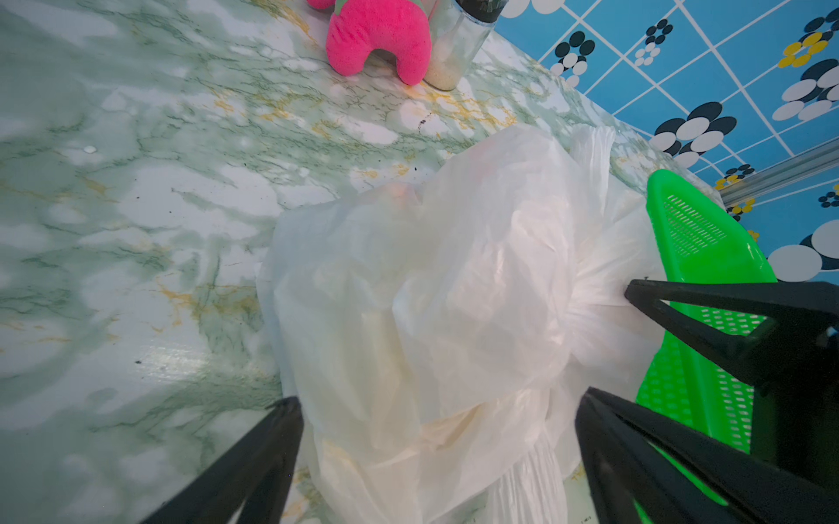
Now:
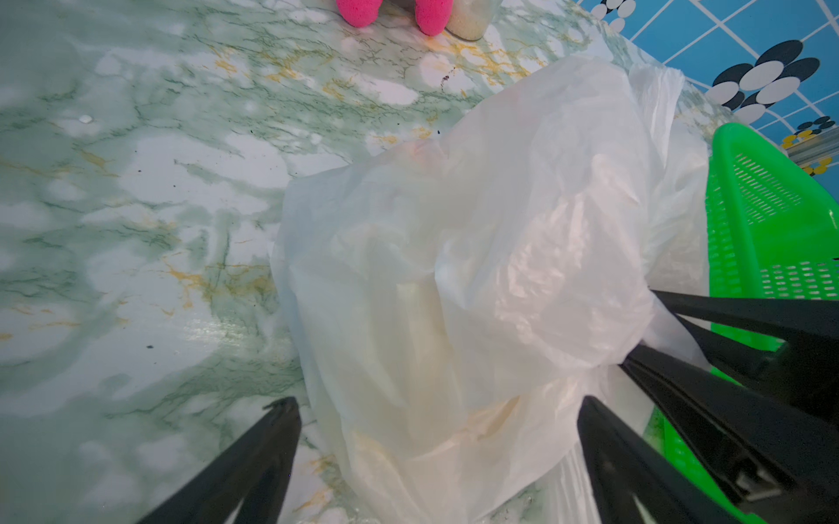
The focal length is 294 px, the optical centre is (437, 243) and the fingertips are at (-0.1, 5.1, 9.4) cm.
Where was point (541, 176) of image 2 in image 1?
[476, 226]
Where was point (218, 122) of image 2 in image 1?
[214, 155]
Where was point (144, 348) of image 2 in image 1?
[132, 363]
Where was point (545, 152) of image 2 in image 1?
[480, 207]
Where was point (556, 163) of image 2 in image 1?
[487, 216]
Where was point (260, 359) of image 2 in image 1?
[244, 374]
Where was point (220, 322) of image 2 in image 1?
[207, 339]
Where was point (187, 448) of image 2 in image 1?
[169, 460]
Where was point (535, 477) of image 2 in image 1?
[485, 484]
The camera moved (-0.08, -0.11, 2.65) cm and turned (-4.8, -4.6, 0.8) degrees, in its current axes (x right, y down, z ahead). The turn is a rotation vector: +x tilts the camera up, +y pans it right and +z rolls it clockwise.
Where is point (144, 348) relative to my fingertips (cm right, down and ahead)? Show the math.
Same point in image 1: (132, 363)
Lens distortion: small
Corrected for the turn = (132, 363) rotated by (4.8, 4.6, -0.8) degrees = (186, 331)
Parallax in x = 186 - 144 = 42 px
Pixels from centre = 186 - 437 = -251 px
Depth = (focal length * move right - pixels from centre * move ahead) / parallax = (294 * (-0.08) - (-251) * 2.65) / 42 = (-23.52 - (-665.15)) / 42 = 641.63 / 42 = 15.3 cm
Right of the camera: about -15.3 cm
Down from the camera: about 5.2 cm
Offset = (right, down, depth) - fingertips = (-15.3, 5.2, 15.3) - (-0.1, 5.1, 9.4) = (-15.2, 0.1, 5.9) cm
Would closing now pinch that exact spot? no
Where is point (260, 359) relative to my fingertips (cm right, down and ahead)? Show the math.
Same point in image 1: (244, 374)
Lens distortion: small
Corrected for the turn = (244, 374) rotated by (4.8, 4.6, -0.8) degrees = (283, 343)
Parallax in x = 283 - 260 = 23 px
Pixels from centre = 283 - 437 = -154 px
Depth = (focal length * move right - pixels from centre * move ahead) / parallax = (294 * (-0.08) - (-154) * 2.65) / 23 = (-23.52 - (-408.1)) / 23 = 384.58 / 23 = 16.7 cm
Right of the camera: about -10.1 cm
Down from the camera: about 6.2 cm
Offset = (right, down, depth) - fingertips = (-10.1, 6.2, 16.7) - (-0.1, 5.1, 9.4) = (-10.0, 1.1, 7.3) cm
Would closing now pinch that exact spot? no
